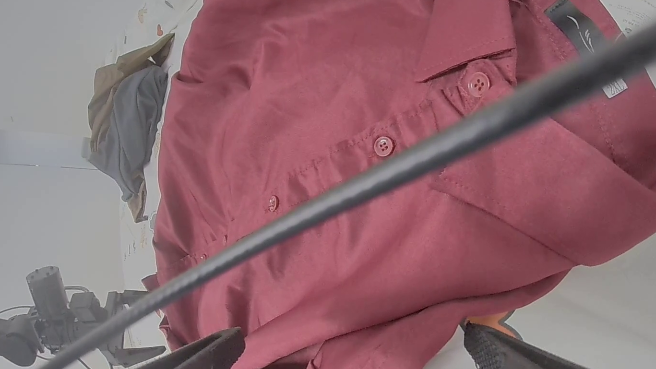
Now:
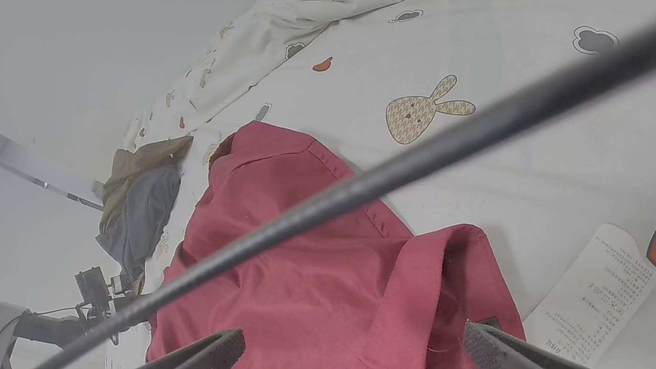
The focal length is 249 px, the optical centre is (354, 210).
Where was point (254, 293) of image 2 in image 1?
[268, 75]
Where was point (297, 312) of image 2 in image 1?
[325, 67]
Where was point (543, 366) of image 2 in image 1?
on the gripper
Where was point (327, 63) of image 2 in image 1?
out of view
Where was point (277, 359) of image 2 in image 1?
[304, 137]
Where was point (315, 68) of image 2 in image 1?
out of view
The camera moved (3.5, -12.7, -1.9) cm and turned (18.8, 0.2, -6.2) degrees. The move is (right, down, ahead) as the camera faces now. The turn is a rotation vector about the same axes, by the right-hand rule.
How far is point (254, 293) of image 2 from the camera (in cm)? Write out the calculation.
In image 1: (268, 75)
Lens distortion: too large to triangulate
Depth by eye: about 21.5 cm
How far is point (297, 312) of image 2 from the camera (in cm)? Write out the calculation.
In image 1: (325, 67)
Lens distortion: too large to triangulate
Depth by eye: about 19.5 cm
